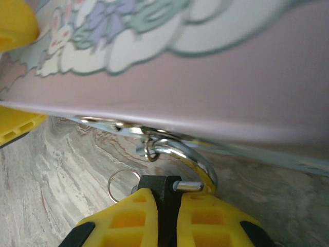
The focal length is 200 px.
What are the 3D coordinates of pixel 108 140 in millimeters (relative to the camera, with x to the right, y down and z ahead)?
(-43, 13, 152)

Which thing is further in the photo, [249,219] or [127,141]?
[127,141]

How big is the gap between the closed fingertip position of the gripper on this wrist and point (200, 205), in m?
0.024

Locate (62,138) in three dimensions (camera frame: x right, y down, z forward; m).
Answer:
(-0.099, 0.014, 0.192)

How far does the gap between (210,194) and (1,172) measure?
0.290 meters

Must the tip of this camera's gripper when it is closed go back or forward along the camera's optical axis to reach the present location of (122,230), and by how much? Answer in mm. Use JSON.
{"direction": "back", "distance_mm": 34}

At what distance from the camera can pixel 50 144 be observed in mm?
202

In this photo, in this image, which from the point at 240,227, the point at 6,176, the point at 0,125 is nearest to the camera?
the point at 240,227

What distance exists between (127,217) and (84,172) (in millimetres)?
100

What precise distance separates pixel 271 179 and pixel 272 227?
0.061 ft

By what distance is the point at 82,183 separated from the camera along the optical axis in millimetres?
155

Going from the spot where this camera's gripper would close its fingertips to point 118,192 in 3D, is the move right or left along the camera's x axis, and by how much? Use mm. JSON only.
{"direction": "left", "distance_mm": 32}

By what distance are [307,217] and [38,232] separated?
198 mm

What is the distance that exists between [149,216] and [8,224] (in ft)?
0.727

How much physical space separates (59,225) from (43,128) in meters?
0.112

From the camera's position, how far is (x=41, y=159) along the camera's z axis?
8.05 inches

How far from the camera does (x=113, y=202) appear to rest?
13.2 centimetres

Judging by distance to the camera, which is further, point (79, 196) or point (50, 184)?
point (50, 184)

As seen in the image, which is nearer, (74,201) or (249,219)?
(249,219)

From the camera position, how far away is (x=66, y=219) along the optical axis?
15.5 cm

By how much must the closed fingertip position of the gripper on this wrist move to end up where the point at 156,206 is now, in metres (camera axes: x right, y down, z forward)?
(-0.004, -0.005, -0.020)

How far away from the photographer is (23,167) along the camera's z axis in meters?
0.224

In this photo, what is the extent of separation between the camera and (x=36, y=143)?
0.222m

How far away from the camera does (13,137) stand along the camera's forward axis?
13.1cm

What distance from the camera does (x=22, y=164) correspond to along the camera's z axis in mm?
228

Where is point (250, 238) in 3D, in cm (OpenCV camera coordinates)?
(2.4, 3.2, 5.5)

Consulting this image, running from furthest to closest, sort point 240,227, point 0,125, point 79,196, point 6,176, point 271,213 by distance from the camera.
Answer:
point 6,176, point 79,196, point 0,125, point 271,213, point 240,227
